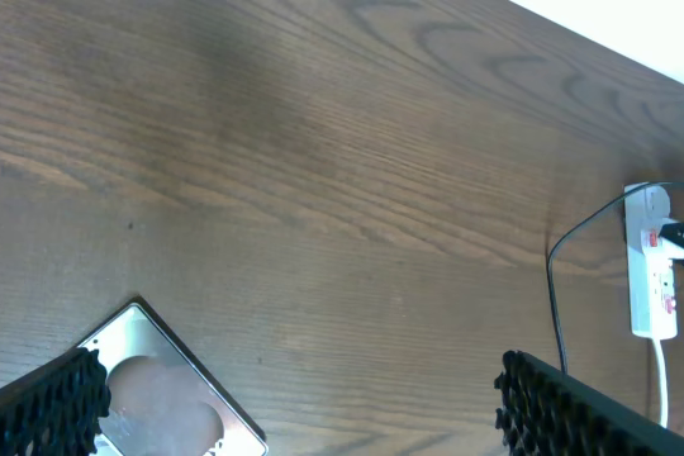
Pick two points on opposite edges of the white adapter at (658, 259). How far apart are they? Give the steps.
Actual size: about 20.4 cm
Opposite edges: (655, 186), (663, 338)
Size in pixels = sqrt((663 - 655)^2 + (338 - 186)^2) = 152 px
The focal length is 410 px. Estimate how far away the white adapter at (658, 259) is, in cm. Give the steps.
Depth = focal length * actual size / size in pixels = 410 * 20.4 / 152 = 55.0 cm
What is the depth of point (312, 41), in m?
0.417
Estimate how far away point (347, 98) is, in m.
0.425
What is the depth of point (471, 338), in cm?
44.3
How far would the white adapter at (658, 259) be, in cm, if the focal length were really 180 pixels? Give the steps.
Depth = focal length * actual size / size in pixels = 180 * 20.4 / 152 = 24.2 cm
